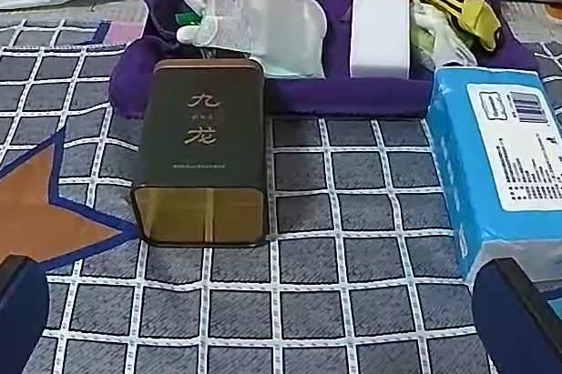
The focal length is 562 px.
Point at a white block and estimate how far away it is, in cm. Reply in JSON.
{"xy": [382, 46], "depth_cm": 45.7}
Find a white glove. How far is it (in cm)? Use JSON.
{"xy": [261, 24], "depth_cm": 47.3}
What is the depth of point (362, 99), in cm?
43.1
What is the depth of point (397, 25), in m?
0.463
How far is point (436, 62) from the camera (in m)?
0.444
